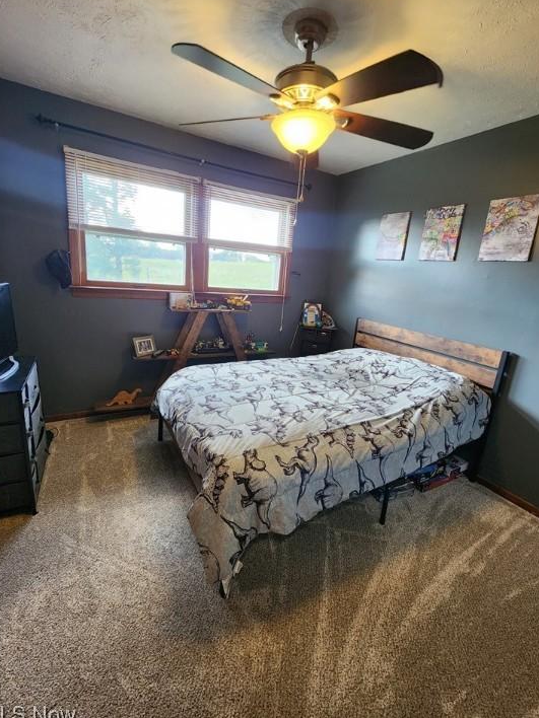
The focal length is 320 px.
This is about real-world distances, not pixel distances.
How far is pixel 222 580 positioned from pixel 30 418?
1463 mm

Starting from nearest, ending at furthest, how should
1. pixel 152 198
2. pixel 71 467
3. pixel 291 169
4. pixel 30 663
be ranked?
pixel 30 663 < pixel 71 467 < pixel 152 198 < pixel 291 169

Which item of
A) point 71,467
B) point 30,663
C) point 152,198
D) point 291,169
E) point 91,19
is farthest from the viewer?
point 291,169

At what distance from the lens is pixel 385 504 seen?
6.57ft

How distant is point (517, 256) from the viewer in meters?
2.28

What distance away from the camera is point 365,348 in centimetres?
342

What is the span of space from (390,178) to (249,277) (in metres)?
1.74

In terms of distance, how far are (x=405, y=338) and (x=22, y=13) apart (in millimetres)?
3351

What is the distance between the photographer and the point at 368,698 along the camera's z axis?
1.22 m

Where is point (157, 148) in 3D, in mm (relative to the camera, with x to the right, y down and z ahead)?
(-989, -1874, 2746)

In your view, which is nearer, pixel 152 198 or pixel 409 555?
pixel 409 555

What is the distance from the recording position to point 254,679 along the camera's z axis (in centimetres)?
124

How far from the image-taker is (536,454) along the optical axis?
2280 millimetres

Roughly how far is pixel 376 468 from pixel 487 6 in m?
2.17

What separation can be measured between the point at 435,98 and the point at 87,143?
102 inches

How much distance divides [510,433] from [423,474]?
28.0 inches

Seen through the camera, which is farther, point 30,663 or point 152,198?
point 152,198

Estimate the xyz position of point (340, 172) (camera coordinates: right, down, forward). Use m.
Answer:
(0.83, -2.18, 3.63)

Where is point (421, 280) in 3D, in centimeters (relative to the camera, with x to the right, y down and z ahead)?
(141, -74, 293)

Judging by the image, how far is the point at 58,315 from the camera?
272cm

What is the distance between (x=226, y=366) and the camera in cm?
267

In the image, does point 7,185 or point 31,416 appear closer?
point 31,416

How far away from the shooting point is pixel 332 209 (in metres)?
3.81
